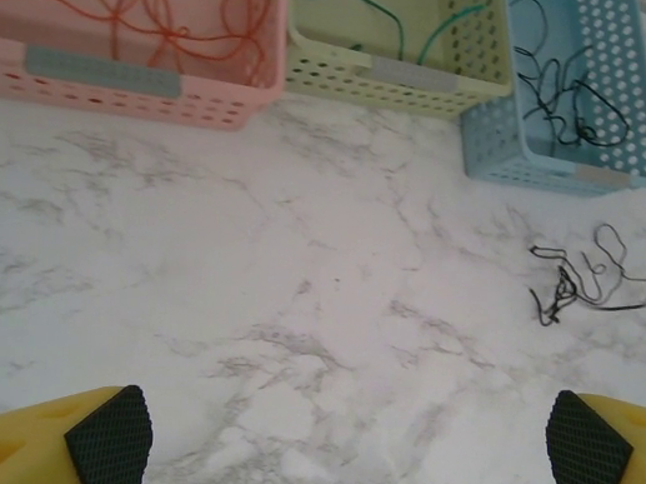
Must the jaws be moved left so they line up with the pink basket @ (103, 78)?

Yep.

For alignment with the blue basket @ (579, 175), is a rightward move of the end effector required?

Yep.

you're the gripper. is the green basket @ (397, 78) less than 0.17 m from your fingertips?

Nope.

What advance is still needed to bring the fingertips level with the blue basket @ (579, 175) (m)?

0.362 m.

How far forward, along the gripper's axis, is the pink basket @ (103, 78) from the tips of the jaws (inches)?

8.6 in.

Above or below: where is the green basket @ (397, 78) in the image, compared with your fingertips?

Above.

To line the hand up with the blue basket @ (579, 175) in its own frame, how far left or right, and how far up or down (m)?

0.206 m to the right / 0.072 m down.

